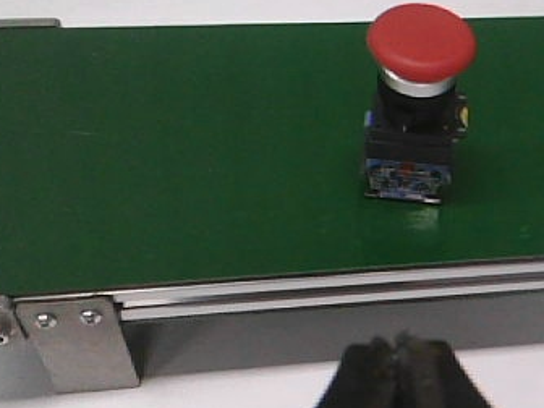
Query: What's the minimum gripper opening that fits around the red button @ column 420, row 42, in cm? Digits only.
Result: 3.7
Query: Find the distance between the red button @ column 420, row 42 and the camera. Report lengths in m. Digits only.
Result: 0.274
